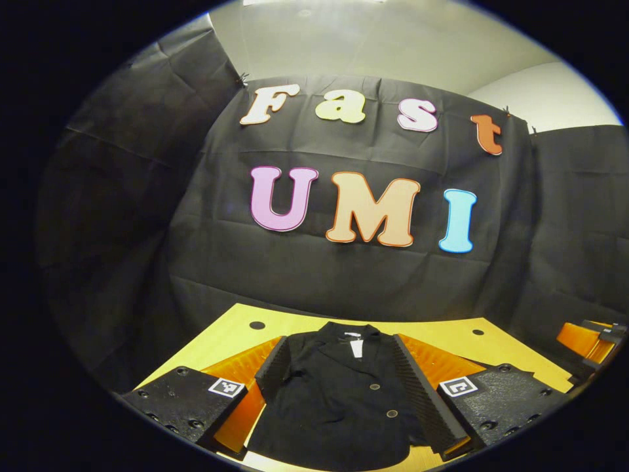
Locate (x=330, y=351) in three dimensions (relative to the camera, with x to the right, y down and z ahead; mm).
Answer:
(32, 350, 473)

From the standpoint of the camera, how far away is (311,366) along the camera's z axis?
40.0 cm

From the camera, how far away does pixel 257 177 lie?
2.730ft

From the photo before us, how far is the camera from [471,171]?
592 millimetres

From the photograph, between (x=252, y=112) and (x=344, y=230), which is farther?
(x=252, y=112)

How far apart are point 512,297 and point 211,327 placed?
3.484 feet

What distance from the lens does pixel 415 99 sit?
0.674m

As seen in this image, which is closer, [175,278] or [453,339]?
[453,339]

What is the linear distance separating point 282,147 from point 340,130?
261 mm

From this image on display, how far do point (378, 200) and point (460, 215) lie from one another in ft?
1.067

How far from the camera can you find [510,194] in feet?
1.631

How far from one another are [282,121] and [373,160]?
0.481m

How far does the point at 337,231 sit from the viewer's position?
2.479 ft

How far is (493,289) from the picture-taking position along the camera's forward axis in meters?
0.551

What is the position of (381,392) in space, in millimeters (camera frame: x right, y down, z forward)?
(124, 377, 301)

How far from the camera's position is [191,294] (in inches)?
31.83

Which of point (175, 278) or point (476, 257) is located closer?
point (476, 257)
